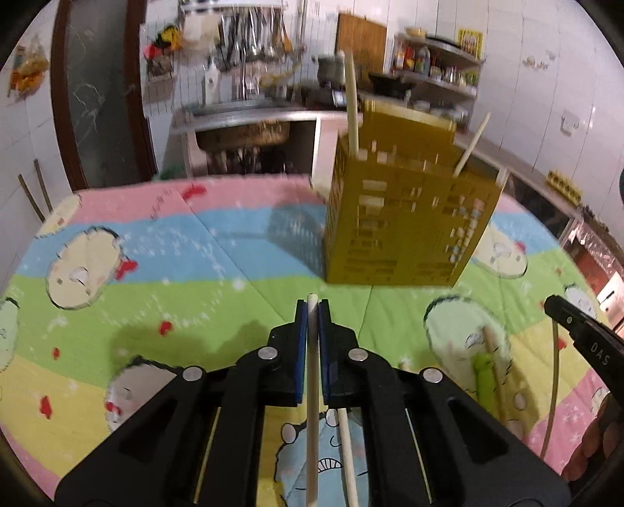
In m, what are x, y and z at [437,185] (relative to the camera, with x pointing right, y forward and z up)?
(0.097, 0.165, 0.049)

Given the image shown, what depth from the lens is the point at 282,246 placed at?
0.860 ft

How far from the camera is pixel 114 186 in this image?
1122mm

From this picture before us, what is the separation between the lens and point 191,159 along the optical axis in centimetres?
87.1

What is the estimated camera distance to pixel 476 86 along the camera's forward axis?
1.27 meters

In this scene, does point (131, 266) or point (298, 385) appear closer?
point (298, 385)

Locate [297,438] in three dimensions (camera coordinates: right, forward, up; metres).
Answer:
(-0.010, 0.128, -0.130)

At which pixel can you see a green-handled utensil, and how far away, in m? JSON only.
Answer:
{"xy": [484, 378], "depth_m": 0.153}

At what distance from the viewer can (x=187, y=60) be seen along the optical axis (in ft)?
2.90

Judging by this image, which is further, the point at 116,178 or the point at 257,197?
the point at 116,178

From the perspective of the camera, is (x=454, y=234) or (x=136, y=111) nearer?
(x=454, y=234)

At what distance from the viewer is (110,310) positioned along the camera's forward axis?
17.3cm

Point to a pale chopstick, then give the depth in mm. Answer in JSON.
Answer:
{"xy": [312, 390], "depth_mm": 98}

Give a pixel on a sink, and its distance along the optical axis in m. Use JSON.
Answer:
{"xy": [242, 133], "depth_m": 0.903}

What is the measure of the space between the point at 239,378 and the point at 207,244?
0.720 feet

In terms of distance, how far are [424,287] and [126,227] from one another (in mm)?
388

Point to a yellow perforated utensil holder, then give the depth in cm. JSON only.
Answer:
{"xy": [406, 218], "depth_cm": 18.6}

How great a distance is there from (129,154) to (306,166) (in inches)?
43.02

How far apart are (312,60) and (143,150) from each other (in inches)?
44.56

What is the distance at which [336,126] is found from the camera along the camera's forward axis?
3.425 ft

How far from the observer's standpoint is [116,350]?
14.7 cm
